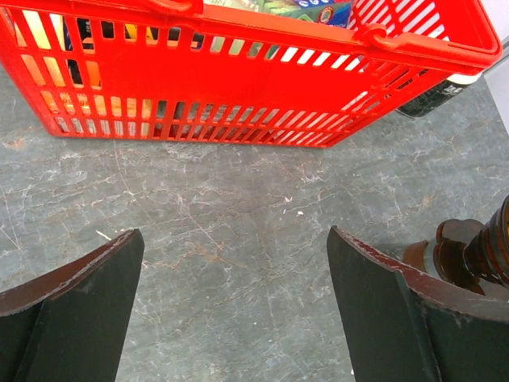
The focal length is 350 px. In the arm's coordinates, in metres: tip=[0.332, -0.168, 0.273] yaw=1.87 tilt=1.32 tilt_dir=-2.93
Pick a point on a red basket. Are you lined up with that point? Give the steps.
Red basket: pixel (214, 90)
Going straight down, the gripper lands at: (164, 307)
Error right in the picture ≈ 0.015 m
Error up in the picture ≈ 0.182 m
Picture right, in the arm's axes = (cos(yaw), sin(yaw)) = (cos(1.87), sin(1.87)) = (-0.295, 0.956)
Picture up, in the arm's axes = (-sin(yaw), cos(yaw)) = (-0.956, -0.295)
Move = error right * picture right + error up * picture up = 0.015 * (-0.295, 0.956) + 0.182 * (-0.956, -0.295) = (-0.178, -0.039) m
Goal = tip + move = (0.332, -0.168) + (-0.178, -0.039) = (0.154, -0.207) m
Length of the move = sqrt((-0.178)^2 + (-0.039)^2) = 0.182 m
Lined up (within 0.02 m)? 0.182 >= 0.02, so no
